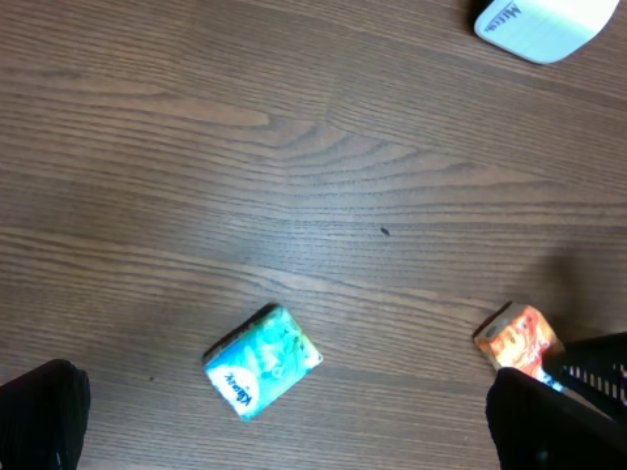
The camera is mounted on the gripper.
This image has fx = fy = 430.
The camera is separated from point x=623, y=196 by 42.1 centimeters.
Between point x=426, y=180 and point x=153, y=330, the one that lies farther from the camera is point x=426, y=180.
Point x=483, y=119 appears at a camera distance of 38.8 centimeters.
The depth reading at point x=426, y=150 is 37.4 centimeters.
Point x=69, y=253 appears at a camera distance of 30.3 centimeters.
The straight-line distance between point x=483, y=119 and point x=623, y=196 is 16.1 centimeters.
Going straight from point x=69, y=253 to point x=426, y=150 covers 30.0 centimeters.
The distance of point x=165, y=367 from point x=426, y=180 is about 26.3 centimeters.
